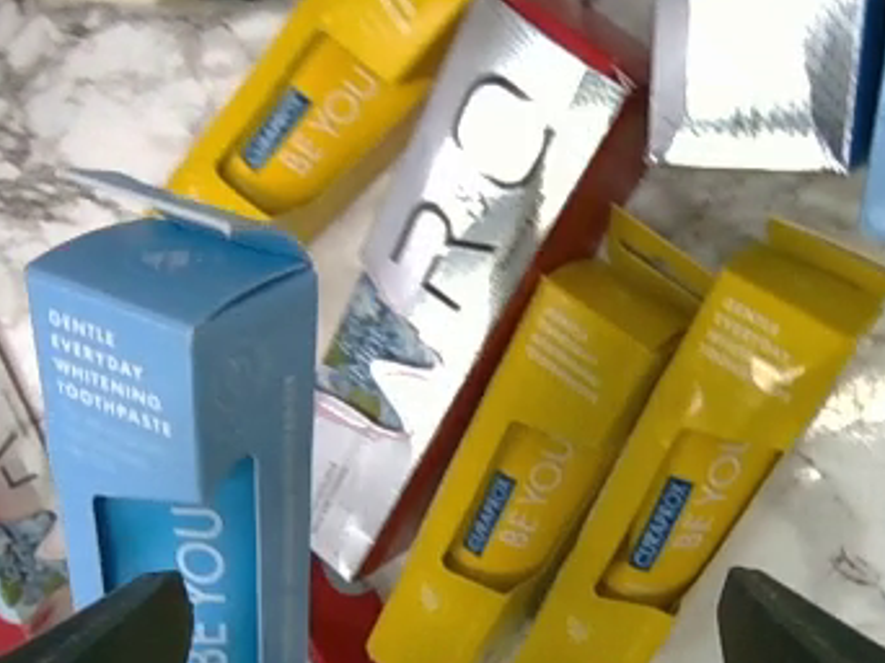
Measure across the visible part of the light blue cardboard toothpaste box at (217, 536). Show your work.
Actual size ~ 4.7 cm
Edges: (65, 536), (306, 536)
Size in the image = 306 - 65 = 241 px
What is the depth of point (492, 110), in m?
0.248
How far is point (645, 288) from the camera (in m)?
0.281
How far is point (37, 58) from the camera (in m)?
0.385
